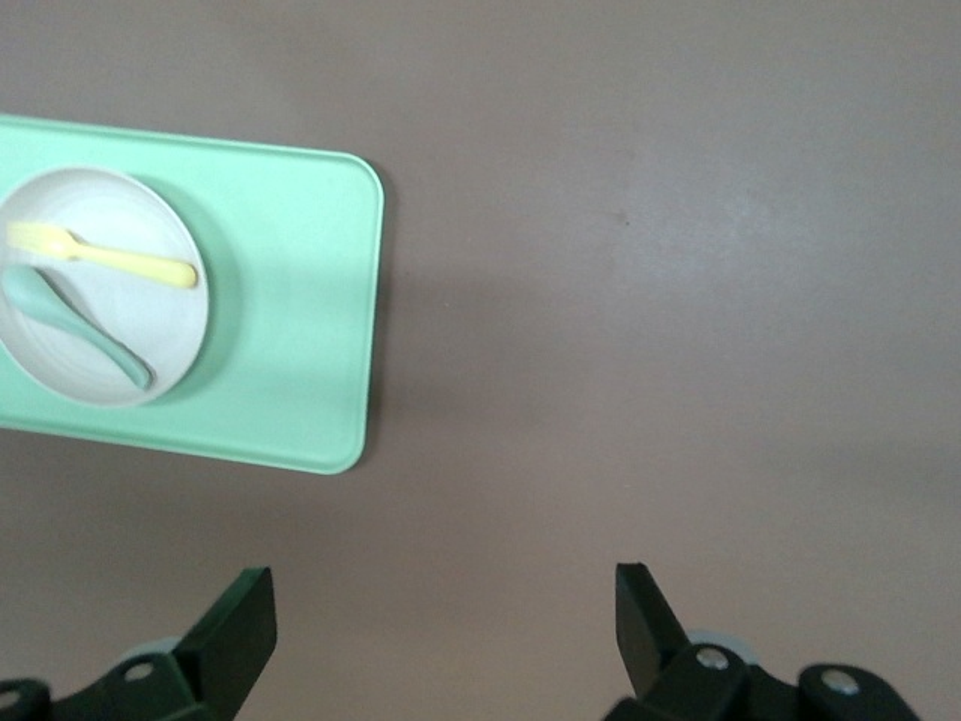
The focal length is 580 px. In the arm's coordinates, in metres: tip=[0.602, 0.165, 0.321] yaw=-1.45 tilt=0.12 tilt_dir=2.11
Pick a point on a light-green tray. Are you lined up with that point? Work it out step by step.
Light-green tray: at (281, 221)
Spot straight below the gripper: (511, 370)
Offset right in the picture ≈ -0.186 m
Offset up in the picture ≈ 0.123 m
Picture right, in the arm's axes = (cos(yaw), sin(yaw)) = (cos(-1.45), sin(-1.45)) = (0.121, -0.993)
Picture up, in the arm's axes = (-sin(yaw), cos(yaw)) = (0.993, 0.121)
Move = offset right · picture right + offset up · picture up = -0.186 · (0.121, -0.993) + 0.123 · (0.993, 0.121) = (0.100, 0.200) m
Goal = tip + move = (0.602, 0.165) + (0.100, 0.200) = (0.702, 0.365) m
Distance to move = √(0.100² + 0.200²) = 0.224 m
Lined up (within 0.02 m)? 0.224 ≥ 0.02, so no
